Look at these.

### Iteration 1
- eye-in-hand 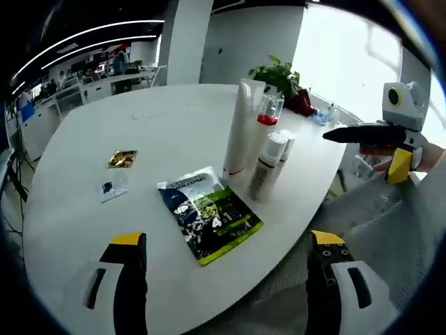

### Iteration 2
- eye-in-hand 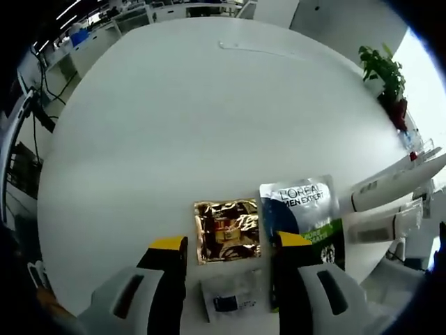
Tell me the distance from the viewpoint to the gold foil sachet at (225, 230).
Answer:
136 millimetres
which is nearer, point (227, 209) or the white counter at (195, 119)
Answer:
point (227, 209)
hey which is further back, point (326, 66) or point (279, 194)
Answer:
point (326, 66)
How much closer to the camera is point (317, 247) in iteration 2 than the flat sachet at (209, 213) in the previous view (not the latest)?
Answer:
89 millimetres
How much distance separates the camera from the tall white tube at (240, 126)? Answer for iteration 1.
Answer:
198 millimetres
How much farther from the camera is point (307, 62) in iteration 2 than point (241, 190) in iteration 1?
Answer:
58 millimetres
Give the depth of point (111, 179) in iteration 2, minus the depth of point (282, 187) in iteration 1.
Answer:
-154 millimetres
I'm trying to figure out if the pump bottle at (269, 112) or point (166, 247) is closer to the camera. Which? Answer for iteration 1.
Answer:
point (166, 247)
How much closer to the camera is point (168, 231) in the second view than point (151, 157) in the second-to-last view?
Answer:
168 millimetres
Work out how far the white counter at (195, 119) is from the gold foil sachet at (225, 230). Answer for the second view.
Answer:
140 millimetres
